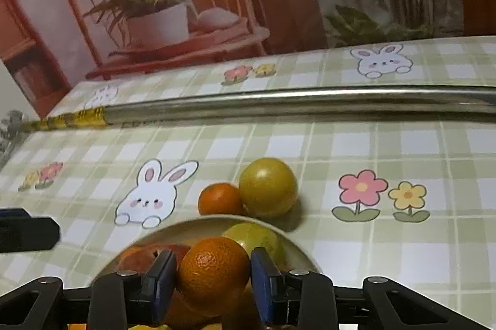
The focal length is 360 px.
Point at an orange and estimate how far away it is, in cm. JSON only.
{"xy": [214, 271], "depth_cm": 13.6}
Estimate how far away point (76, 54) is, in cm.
82.2
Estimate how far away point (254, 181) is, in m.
0.275
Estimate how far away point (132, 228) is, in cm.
34.4
